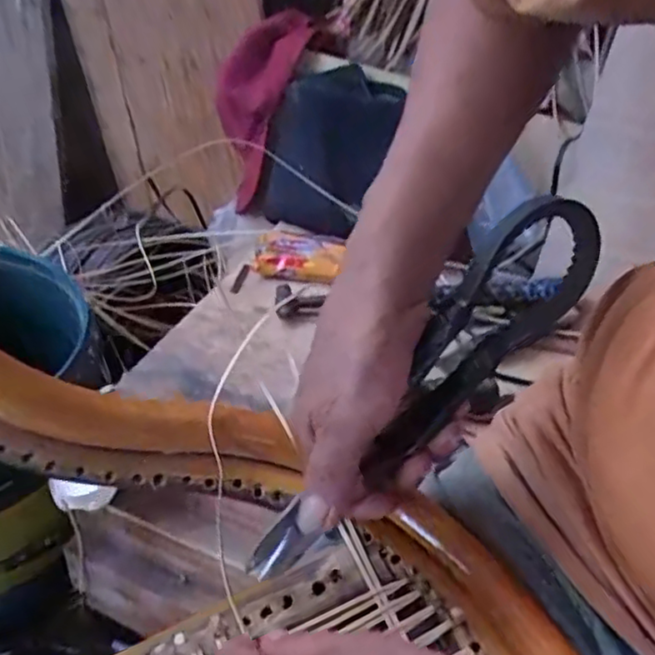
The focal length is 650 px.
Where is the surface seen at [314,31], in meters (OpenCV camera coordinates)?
(-0.016, -0.374, 0.819)

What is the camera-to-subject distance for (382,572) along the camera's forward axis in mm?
334

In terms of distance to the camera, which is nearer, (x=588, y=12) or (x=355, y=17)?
(x=588, y=12)

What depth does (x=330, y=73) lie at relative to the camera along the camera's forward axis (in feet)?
2.617

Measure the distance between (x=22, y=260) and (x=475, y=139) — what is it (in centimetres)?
53.5

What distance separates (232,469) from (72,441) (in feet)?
0.279

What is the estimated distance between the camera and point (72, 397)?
1.013 ft

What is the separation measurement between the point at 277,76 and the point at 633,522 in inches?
28.47

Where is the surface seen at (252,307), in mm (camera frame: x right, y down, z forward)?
(-77, -20, 660)

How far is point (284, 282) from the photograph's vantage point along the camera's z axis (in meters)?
0.690

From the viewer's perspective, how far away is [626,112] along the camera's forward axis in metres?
0.651

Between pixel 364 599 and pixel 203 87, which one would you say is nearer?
pixel 364 599

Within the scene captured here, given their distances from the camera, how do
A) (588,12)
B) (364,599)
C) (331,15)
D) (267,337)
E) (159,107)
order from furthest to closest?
(159,107) > (331,15) > (267,337) > (364,599) > (588,12)

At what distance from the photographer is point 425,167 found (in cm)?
31.3

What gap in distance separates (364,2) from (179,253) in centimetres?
40.2

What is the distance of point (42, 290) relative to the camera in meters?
0.685

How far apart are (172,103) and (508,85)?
3.009 ft

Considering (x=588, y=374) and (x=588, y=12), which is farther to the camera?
(x=588, y=374)

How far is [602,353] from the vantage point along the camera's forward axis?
340 mm

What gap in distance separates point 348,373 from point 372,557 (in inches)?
4.54

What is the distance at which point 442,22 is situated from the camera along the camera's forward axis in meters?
0.334

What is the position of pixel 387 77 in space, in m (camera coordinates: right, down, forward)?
(0.075, -0.313, 0.814)

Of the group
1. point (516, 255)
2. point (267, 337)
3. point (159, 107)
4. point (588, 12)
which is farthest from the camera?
point (159, 107)
